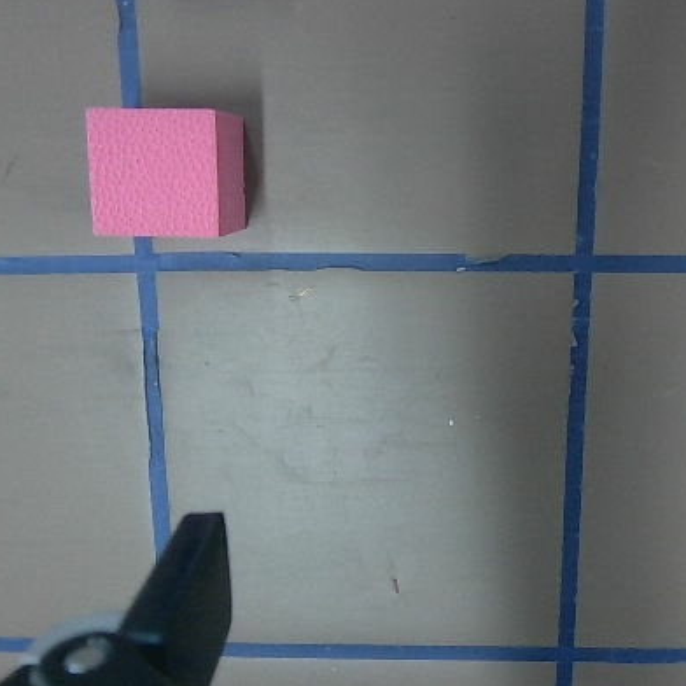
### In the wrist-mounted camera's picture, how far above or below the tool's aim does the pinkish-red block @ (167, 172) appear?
up by 6.2 centimeters

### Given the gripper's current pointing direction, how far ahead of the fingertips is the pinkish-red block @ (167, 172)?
23.4 centimeters

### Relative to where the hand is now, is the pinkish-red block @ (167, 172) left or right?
left

